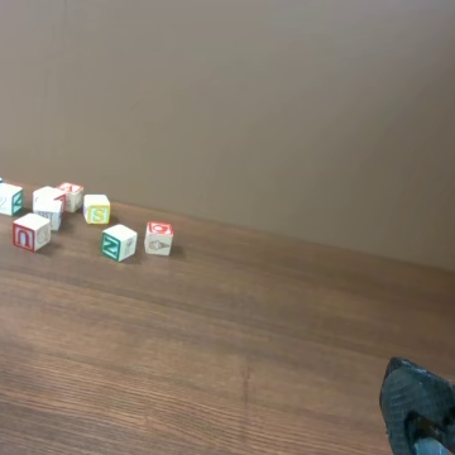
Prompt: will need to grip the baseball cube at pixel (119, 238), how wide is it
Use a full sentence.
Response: The baseball cube at pixel (119, 238) is roughly 1.5 in across.

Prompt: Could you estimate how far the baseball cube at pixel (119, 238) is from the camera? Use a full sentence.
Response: Judging by eye, the baseball cube at pixel (119, 238) is 18.4 in from the camera.

